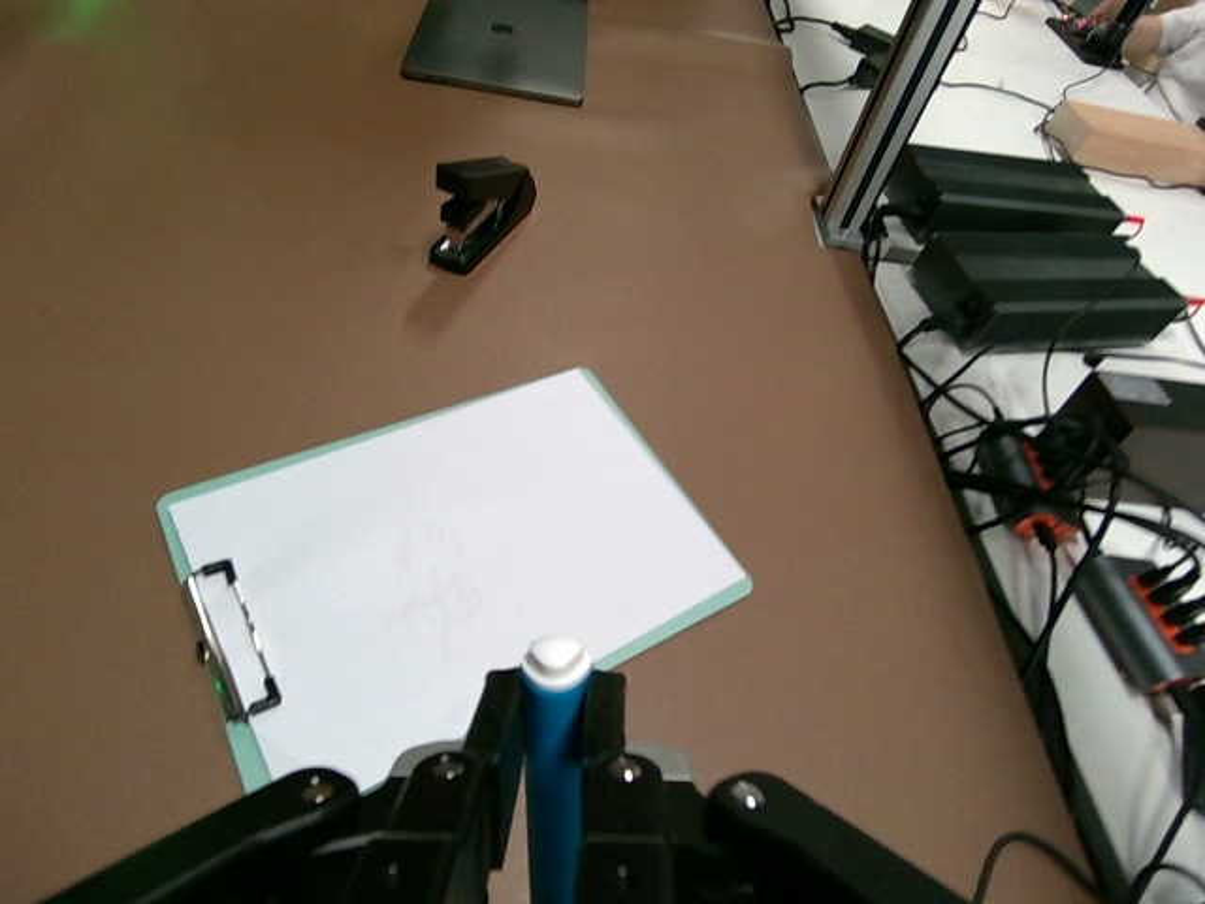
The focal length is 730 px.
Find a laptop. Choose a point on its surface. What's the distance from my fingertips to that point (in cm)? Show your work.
Where the fingertips would meet: at (559, 720), depth ≈ 16.4 cm
Laptop: at (520, 48), depth ≈ 91.1 cm
Forward = object depth - fingertip depth = 91.1 - 16.4 = 74.7 cm
Right of the fingertips ≈ -9.8 cm
Down from the fingertips ≈ -57.2 cm
Straight-line distance = √(forward² + right² + down²) = √(74.7² + (-9.8)² + (-57.2)²) = 94.6 cm
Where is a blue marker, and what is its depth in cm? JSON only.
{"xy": [558, 667], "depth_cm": 14.7}
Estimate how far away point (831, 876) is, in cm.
9.3
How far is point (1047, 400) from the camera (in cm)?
66.7
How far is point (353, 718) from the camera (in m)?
0.38
